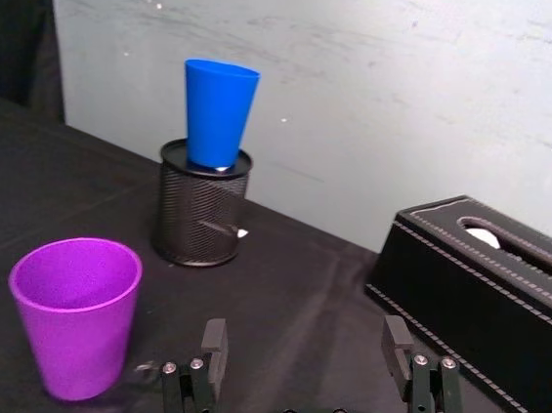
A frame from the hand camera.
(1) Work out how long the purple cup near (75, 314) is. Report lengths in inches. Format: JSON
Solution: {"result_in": 3.7}
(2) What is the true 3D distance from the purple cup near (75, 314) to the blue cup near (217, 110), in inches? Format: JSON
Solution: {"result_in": 7.3}
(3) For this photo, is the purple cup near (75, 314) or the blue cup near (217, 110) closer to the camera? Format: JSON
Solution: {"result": "purple cup"}
